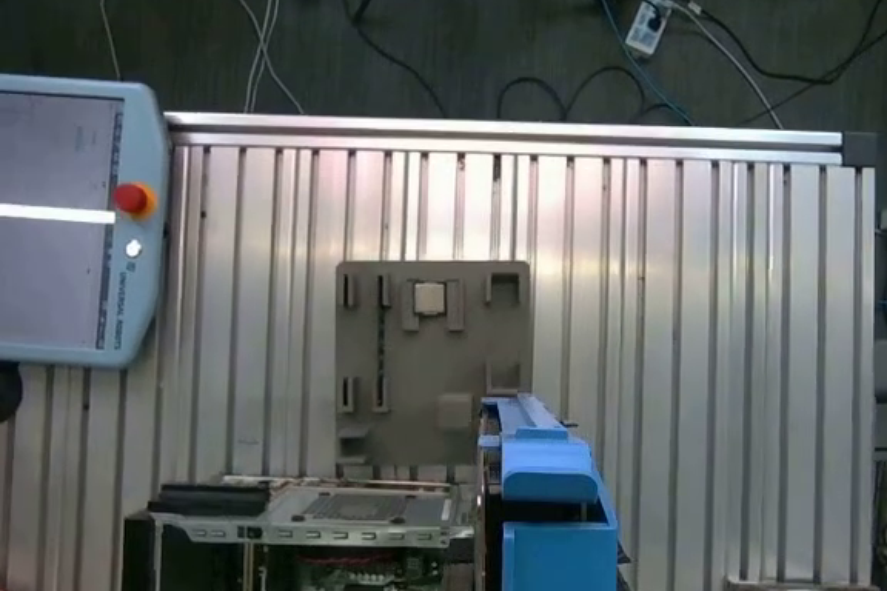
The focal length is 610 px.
1. Please work out how wide the grey fixture tray is. No need to be exact.
209 mm.
